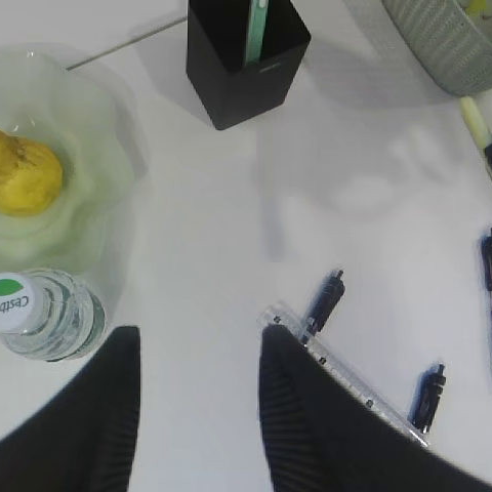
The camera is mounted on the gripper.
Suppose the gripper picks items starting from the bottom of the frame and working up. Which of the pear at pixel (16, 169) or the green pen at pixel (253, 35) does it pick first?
the pear
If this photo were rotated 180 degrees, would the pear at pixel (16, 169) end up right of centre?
yes
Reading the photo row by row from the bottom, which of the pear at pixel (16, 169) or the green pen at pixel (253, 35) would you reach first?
the pear
